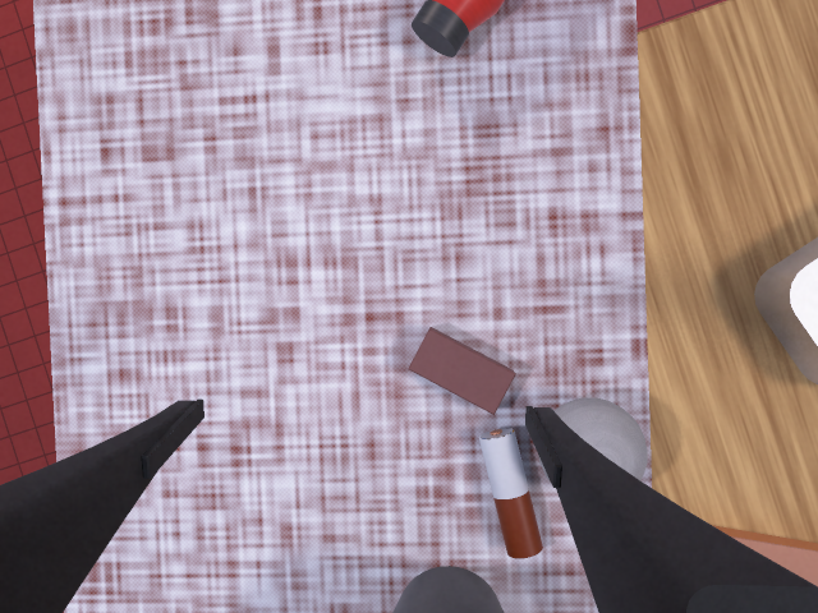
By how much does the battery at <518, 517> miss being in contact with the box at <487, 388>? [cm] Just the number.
1.1

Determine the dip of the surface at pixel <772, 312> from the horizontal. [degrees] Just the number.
90

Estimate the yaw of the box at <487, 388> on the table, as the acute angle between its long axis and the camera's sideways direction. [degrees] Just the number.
28

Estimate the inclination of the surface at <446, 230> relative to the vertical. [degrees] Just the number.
90

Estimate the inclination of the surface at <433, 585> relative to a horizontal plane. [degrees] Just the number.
82

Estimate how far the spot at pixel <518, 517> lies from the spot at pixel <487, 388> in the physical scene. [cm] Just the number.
7.4

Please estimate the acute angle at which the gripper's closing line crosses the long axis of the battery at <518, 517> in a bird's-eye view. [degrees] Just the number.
75

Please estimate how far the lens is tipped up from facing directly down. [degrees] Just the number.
4

